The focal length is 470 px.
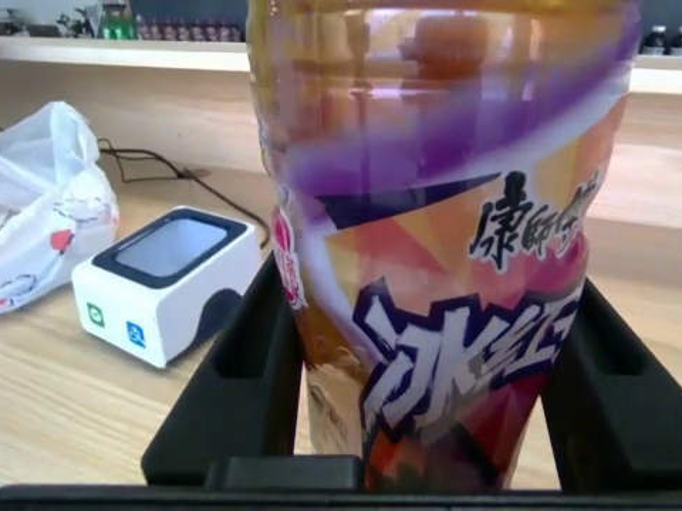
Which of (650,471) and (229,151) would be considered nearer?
(650,471)

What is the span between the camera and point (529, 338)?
0.254 feet

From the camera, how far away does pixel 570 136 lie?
2.38 inches

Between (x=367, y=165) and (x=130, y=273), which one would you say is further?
(x=130, y=273)

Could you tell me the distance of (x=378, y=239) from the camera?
6.7cm

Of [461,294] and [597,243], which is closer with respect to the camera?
[461,294]

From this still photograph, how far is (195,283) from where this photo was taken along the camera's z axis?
13.78 inches

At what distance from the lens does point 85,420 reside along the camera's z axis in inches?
12.60

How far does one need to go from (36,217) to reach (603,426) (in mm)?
557

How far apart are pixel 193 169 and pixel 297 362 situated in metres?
0.70

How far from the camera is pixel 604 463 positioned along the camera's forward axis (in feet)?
0.22

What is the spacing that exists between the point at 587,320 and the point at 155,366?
0.33 m

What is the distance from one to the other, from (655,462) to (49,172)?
70.1 cm

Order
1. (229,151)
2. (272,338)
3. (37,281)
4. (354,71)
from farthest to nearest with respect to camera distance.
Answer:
(229,151) > (37,281) > (272,338) > (354,71)

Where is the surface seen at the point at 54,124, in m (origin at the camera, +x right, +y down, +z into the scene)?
(-0.363, -0.168, 0.621)

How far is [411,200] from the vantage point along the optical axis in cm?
6.3

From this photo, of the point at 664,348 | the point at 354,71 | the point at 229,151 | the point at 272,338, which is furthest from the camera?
the point at 229,151

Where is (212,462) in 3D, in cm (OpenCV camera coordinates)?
(-1.8, 2.9, 6.7)

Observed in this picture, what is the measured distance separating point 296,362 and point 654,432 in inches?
2.53

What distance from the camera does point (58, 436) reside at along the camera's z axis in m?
0.31

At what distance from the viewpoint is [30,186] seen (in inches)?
24.16

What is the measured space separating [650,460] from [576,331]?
29 millimetres

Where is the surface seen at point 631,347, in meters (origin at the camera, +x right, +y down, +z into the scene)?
(0.053, 0.017, 0.081)
